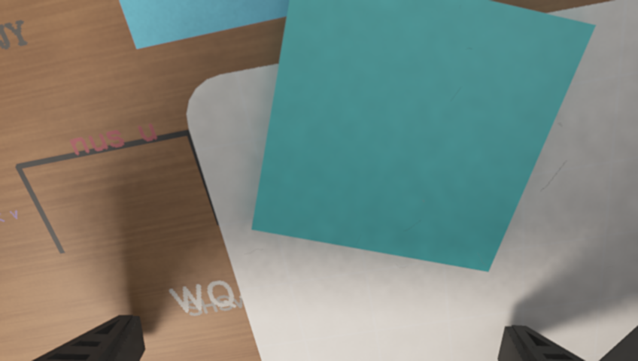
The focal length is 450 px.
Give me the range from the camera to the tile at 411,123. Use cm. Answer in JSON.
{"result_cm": 10.8}
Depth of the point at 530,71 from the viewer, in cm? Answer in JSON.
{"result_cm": 10.3}
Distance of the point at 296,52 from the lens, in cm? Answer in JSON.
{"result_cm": 10.2}
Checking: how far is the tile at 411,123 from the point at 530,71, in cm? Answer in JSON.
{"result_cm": 2.9}
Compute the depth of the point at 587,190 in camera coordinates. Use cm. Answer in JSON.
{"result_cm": 12.2}
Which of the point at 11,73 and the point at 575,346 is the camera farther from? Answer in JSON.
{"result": "point at 575,346"}
